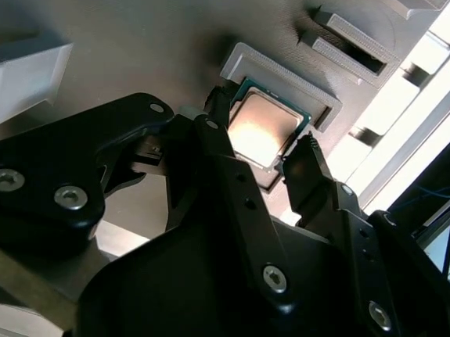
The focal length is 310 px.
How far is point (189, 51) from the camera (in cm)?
14.7
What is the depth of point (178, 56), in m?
0.148
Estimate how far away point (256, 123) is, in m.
0.148
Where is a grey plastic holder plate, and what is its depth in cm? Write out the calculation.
Position in the image: (245, 62)
Endpoints: (228, 57), (335, 116)
Apparent span = √((335 − 228)² + (116 − 57)²) = 122 px
Physical span ≈ 5.7 cm
Distance = focal length × physical span / apparent span = 310 × 5.7 / 122 = 14.5 cm
